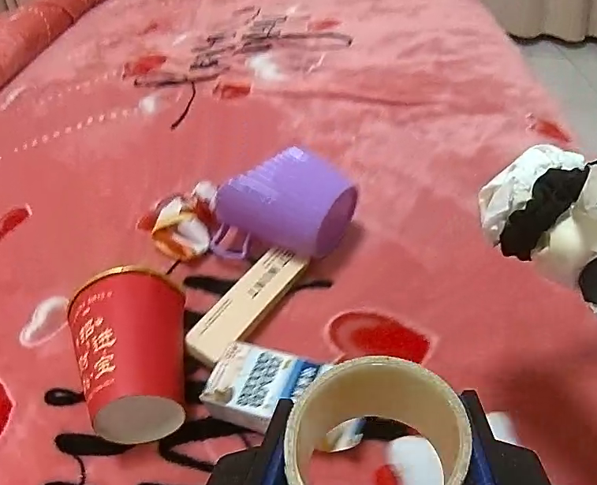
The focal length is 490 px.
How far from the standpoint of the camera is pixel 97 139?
1.753 feet

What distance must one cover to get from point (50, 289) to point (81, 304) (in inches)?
5.08

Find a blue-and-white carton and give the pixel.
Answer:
[257,382]

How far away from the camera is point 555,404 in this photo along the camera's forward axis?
0.209 metres

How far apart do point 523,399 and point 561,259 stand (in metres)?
0.113

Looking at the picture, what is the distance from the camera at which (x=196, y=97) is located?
553 mm

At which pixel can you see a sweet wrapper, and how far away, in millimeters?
(181, 227), 339 millimeters

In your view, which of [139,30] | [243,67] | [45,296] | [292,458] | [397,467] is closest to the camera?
[292,458]

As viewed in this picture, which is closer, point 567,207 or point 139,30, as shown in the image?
point 567,207

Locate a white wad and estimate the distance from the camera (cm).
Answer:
(423, 465), 18.0 cm

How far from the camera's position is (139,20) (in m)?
0.948

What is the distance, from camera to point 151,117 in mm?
540

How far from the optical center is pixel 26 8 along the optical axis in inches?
38.98

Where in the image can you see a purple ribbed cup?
[289,205]

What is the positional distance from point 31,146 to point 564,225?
0.647 meters

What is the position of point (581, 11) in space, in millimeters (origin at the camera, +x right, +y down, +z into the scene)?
(1121, -1014, 1615)

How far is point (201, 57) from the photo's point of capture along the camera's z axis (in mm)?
663

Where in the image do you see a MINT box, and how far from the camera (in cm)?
[246,310], 28.2 cm

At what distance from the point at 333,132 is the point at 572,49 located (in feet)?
6.045

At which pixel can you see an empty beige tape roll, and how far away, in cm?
(377,458), 21.2 cm

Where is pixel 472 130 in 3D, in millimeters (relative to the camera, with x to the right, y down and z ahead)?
(150, -102, 403)

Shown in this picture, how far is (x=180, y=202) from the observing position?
34.5 cm

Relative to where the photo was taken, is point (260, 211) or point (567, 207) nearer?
point (567, 207)
